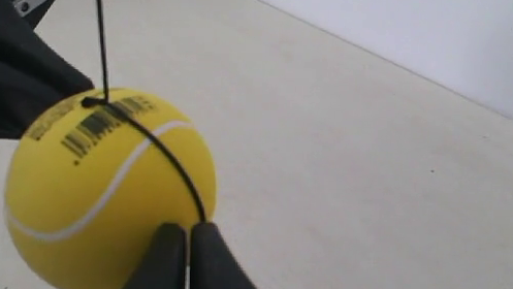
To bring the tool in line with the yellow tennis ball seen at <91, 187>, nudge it left.
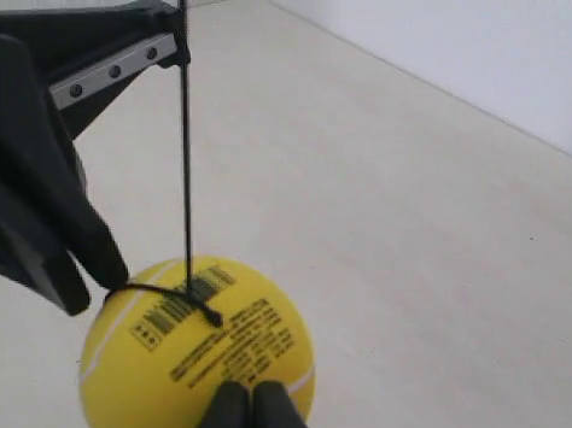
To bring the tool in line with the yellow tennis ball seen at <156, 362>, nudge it left.
